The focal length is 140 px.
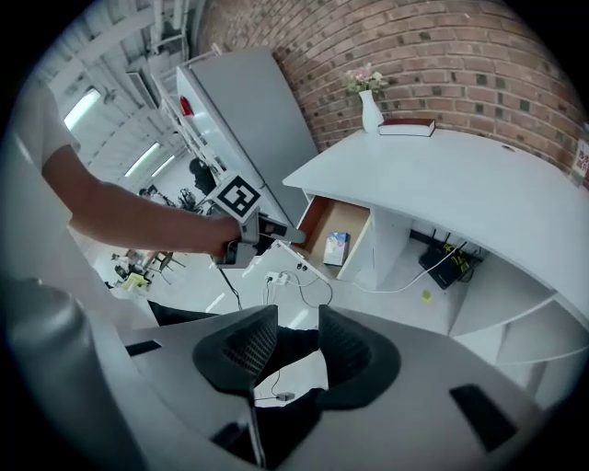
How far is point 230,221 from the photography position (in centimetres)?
21.7

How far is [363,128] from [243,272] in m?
1.73

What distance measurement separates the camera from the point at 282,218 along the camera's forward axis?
1.06 m

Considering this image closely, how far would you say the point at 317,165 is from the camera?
1.791 ft

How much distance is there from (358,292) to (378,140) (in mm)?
903

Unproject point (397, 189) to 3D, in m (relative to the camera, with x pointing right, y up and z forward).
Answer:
(0.232, 0.106, 0.271)

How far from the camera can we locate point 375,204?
274 millimetres

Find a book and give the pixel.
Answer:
(405, 128)

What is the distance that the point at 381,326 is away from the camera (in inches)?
2.58

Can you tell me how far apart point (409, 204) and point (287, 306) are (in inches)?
42.35

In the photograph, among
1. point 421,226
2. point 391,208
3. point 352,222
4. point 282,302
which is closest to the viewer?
point 391,208

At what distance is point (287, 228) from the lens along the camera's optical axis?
0.859ft

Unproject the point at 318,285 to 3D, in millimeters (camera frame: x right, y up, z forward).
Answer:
(176, -396, 1043)

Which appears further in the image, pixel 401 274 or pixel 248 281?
pixel 248 281

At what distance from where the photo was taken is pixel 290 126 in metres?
0.82

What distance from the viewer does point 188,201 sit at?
17.454ft

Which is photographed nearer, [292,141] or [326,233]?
[326,233]

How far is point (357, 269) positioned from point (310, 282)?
658mm
